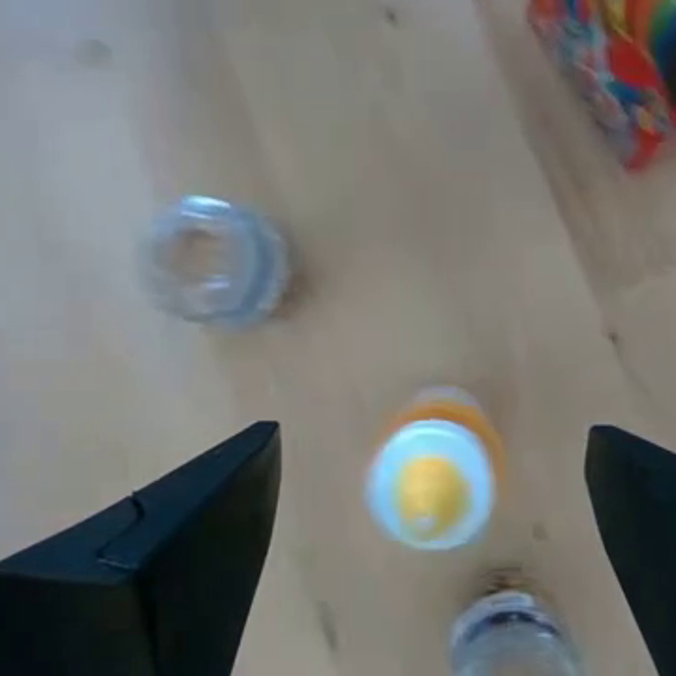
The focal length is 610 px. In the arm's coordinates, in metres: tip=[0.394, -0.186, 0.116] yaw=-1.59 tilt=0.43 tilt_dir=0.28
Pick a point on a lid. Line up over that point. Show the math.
Lid: pixel (430, 481)
Going straight down, the gripper lands at: (437, 438)
Gap right in the image ≈ -0.001 m
Gap up in the image ≈ -0.009 m
Image right, in the arm's axes = (cos(yaw), sin(yaw)) = (cos(-1.59), sin(-1.59)) = (-0.019, -1.000)
Image up, in the arm's axes = (-sin(yaw), cos(yaw)) = (1.000, -0.019)
Move = gap right * image right + gap up * image up = -0.001 * (-0.019, -1.000) + (-0.009) * (1.000, -0.019) = (-0.009, 0.001) m
Goal = tip + move = (0.394, -0.186) + (-0.009, 0.001) = (0.385, -0.185) m
Length of the move = sqrt((-0.009)^2 + 0.001^2) = 0.009 m
Lined up before the move (within 0.02 m)? 0.009 < 0.02, so yes
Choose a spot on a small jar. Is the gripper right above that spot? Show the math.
Small jar: pixel (213, 252)
Going straight down, the gripper lands at: (437, 438)
Gap right in the image ≈ -0.067 m
Gap up in the image ≈ 0.052 m
Image right, in the arm's axes = (cos(yaw), sin(yaw)) = (cos(-1.59), sin(-1.59)) = (-0.019, -1.000)
Image up, in the arm's axes = (-sin(yaw), cos(yaw)) = (1.000, -0.019)
Move = gap right * image right + gap up * image up = -0.067 * (-0.019, -1.000) + 0.052 * (1.000, -0.019) = (0.053, 0.066) m
Goal = tip + move = (0.394, -0.186) + (0.053, 0.066) = (0.447, -0.120) m
Length of the move = sqrt(0.053^2 + 0.066^2) = 0.085 m
Lined up (within 0.02 m)? 0.085 >= 0.02, so no
